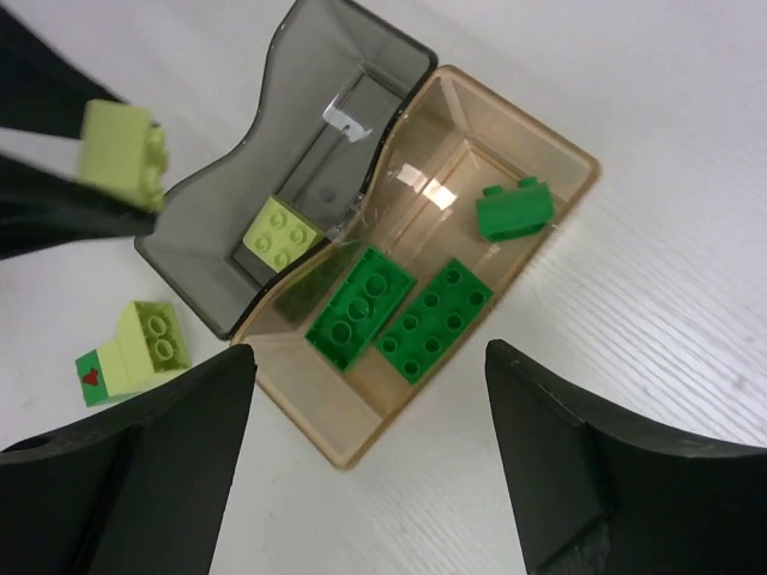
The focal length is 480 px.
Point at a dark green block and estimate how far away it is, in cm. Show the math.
Pixel: (453, 298)
Endpoints: (393, 366), (475, 276)
Apparent size = sqrt((475 - 393)^2 + (366 - 276)^2) = 122 px
True size ≈ 6.3 cm
Distance = focal length * true size / apparent size = 480 * 6.3 / 122 = 24.8 cm
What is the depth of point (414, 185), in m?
0.256
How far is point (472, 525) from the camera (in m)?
0.240
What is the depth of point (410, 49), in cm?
20.4
